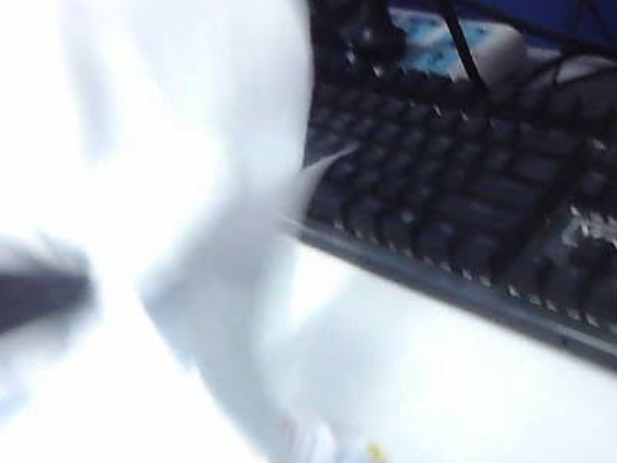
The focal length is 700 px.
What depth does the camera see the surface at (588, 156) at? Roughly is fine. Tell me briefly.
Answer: The depth of the surface at (588, 156) is 0.34 m.
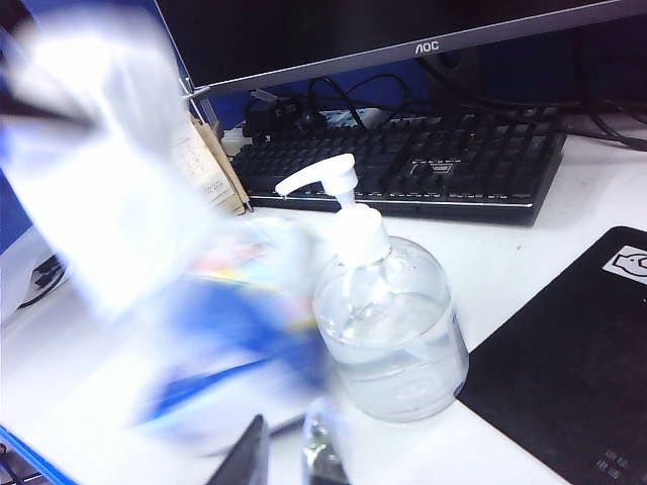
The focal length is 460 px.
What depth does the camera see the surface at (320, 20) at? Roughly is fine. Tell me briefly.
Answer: The depth of the surface at (320, 20) is 0.48 m.
